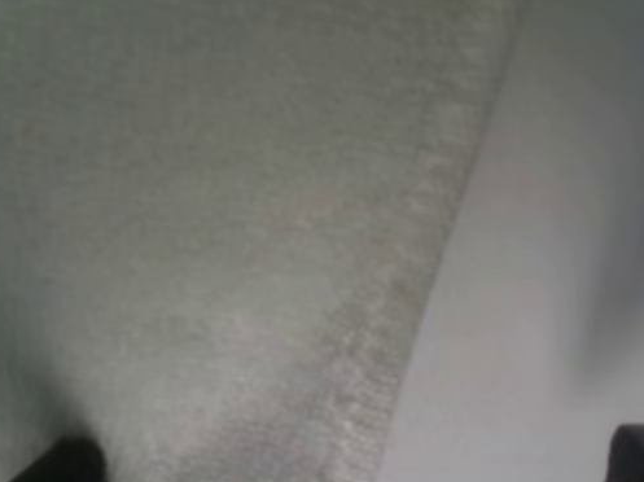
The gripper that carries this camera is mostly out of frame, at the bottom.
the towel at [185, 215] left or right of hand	Left
